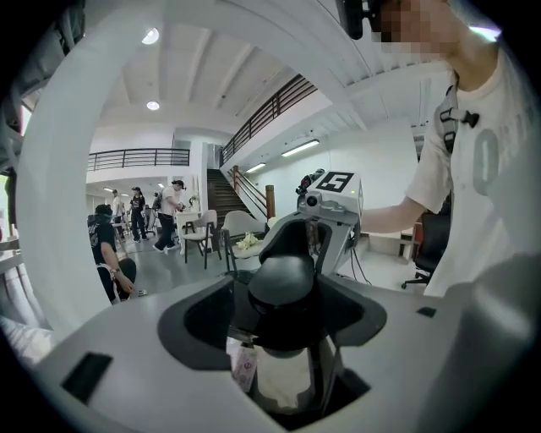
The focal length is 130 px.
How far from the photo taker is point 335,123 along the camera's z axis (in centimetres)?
233.5

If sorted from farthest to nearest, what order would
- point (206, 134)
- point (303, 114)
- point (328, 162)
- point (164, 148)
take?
point (206, 134) → point (164, 148) → point (328, 162) → point (303, 114)

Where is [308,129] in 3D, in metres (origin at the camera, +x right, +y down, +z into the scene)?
(0.841, -2.049, 2.676)

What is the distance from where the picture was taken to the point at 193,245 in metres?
2.491

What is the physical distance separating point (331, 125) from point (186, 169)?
18.160 feet

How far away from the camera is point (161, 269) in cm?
147.9

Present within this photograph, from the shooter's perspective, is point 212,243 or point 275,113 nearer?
point 212,243

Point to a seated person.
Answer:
(111,254)

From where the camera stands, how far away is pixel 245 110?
5.052 metres

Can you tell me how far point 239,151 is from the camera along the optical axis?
3.977 m

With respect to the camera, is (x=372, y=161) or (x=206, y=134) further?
(x=206, y=134)

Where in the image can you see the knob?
(282, 282)

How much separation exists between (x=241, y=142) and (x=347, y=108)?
11.669 feet

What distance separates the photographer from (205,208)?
2.129 metres

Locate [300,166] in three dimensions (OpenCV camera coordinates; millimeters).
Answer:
(803, -1478, 3666)

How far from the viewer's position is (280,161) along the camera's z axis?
426.2 centimetres

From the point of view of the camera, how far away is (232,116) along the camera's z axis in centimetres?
525.0

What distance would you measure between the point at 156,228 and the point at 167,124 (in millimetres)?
4440

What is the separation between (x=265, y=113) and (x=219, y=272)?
3826 mm
